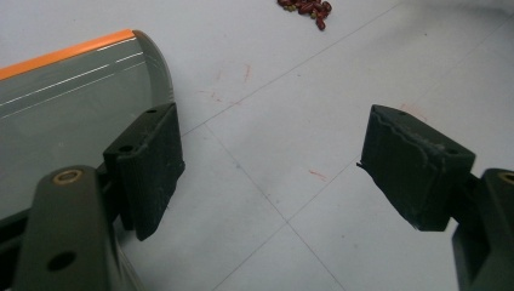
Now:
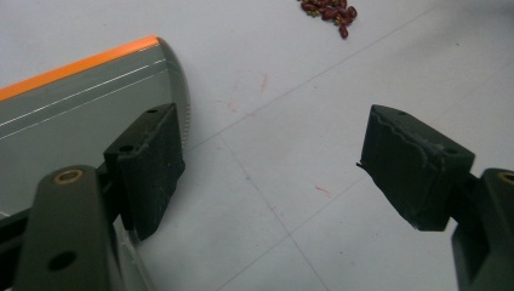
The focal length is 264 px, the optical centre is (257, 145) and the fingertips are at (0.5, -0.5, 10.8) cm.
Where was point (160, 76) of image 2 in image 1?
[137, 69]
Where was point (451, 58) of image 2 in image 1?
[422, 46]
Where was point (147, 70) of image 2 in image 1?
[123, 63]
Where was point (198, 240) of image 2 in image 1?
[189, 235]
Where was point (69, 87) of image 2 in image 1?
[40, 80]
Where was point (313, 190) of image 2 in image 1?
[307, 175]
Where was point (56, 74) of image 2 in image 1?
[21, 67]
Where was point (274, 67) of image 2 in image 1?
[256, 57]
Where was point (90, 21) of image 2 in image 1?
[58, 16]
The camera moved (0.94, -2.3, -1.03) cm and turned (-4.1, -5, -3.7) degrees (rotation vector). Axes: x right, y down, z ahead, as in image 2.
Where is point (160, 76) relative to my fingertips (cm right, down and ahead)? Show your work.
Match in image 1: (137, 69)
Lens distortion: small
Corrected for the turn = (137, 69) rotated by (4.1, 5, 3.7) degrees = (167, 44)
Disparity in y = 44 − 76 = -32 px
Pixels from centre = 44 − 145 = -101 px
Depth = (focal length × move down − pixels from centre × move ahead) ÷ disparity = (264 × (-2.3) − (-101) × (-1.03)) ÷ (-32) = (-607.2 − 104.03) ÷ (-32) = -711.23 ÷ (-32) = 22.2 cm
Right of the camera = (x − centre x) × depth ÷ focal length = (160 − 257) × 22.2 ÷ 264 = -8.2 cm
Down from the camera = (y − centre y) × depth ÷ focal length = (76 − 145) × 22.2 ÷ 264 = -5.8 cm
Offset = (right, down, depth) − fingertips = (-8.2, -5.8, 22.2) − (0.5, -0.5, 10.8) = (-8.7, -5.3, 11.4) cm
Is that point where the fingertips would close? no
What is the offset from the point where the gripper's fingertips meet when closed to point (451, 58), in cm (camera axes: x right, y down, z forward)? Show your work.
Match in image 1: (422, 46)
Lens distortion: small
Corrected for the turn = (422, 46) rotated by (4.1, 5, 3.7) degrees = (469, 29)
Disparity in y = 29 − 58 = -29 px
Pixels from centre = 29 − 145 = -116 px
Depth = (focal length × move down − pixels from centre × move ahead) ÷ disparity = (264 × (-2.3) − (-116) × (-1.03)) ÷ (-29) = (-607.2 − 119.48) ÷ (-29) = -726.68 ÷ (-29) = 25.1 cm
Right of the camera ≈ 18.7 cm
Down from the camera ≈ -8.3 cm
Offset = (right, down, depth) − fingertips = (18.7, -8.3, 25.1) − (0.5, -0.5, 10.8) = (18.2, -7.8, 14.3) cm
Is that point where the fingertips would close? no
